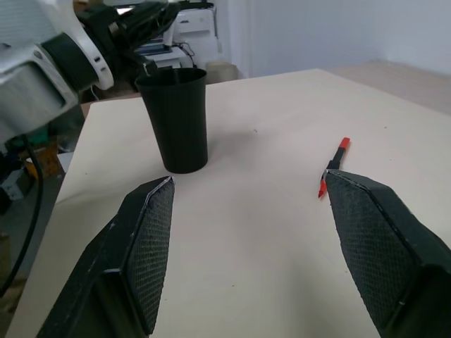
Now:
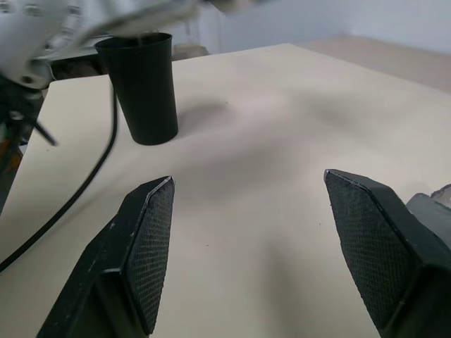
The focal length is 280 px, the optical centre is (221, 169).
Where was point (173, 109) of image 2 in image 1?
[204, 140]
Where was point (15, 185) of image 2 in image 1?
[57, 206]
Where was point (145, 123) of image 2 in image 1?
[177, 153]
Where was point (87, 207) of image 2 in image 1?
hidden
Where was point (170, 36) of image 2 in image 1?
[205, 73]
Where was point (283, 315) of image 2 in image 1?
out of view
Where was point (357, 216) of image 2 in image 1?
on the gripper
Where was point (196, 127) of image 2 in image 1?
[225, 157]
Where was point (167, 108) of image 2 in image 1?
[199, 139]
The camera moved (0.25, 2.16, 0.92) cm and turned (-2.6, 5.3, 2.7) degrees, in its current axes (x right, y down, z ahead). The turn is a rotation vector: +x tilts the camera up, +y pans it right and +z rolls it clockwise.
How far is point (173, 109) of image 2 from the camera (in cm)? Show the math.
Match in image 1: (204, 140)
Lens distortion: small
With the camera's turn undone = (204, 140) rotated by (2.6, -5.3, -2.7) degrees = (176, 128)
Disparity in y = 128 − 109 = 19 px
Pixels from centre = 128 − 169 = -41 px
Depth = (focal length × move down − pixels from centre × move ahead) / disparity = (280 × 2.16 − (-41) × 0.92) / 19 = (604.8 − (-37.72)) / 19 = 642.52 / 19 = 33.8 cm
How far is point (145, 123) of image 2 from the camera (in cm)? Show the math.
Match in image 1: (177, 153)
Lens distortion: small
With the camera's turn undone = (177, 153) rotated by (2.6, -5.3, -2.7) degrees = (149, 143)
Disparity in y = 143 − 123 = 20 px
Pixels from centre = 143 − 169 = -26 px
Depth = (focal length × move down − pixels from centre × move ahead) / disparity = (280 × 2.16 − (-26) × 0.92) / 20 = (604.8 − (-23.92)) / 20 = 628.72 / 20 = 31.4 cm
